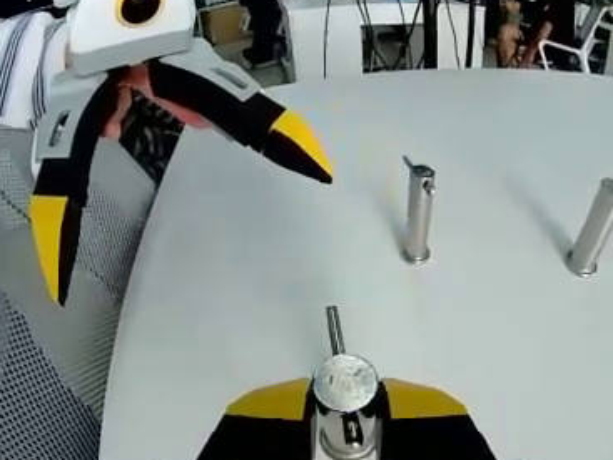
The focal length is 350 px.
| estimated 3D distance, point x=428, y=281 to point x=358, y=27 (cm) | 181.6 |
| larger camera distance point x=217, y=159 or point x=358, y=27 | point x=358, y=27 |
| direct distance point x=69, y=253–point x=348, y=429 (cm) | 13.9 |
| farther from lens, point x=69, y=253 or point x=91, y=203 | point x=91, y=203 |
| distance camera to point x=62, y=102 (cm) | 15.3 |
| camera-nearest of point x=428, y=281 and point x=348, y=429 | point x=348, y=429 |
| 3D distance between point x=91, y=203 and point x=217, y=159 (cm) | 14.0 |
